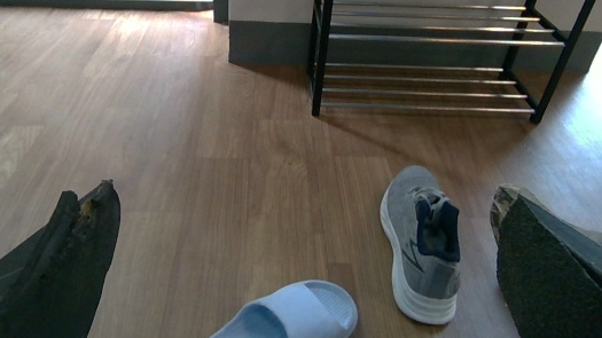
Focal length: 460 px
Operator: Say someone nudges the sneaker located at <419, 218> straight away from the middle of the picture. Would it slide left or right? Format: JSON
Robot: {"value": "right"}
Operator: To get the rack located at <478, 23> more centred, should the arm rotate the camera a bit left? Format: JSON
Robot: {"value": "no"}
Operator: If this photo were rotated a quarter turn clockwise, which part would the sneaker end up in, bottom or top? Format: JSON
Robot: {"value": "bottom"}
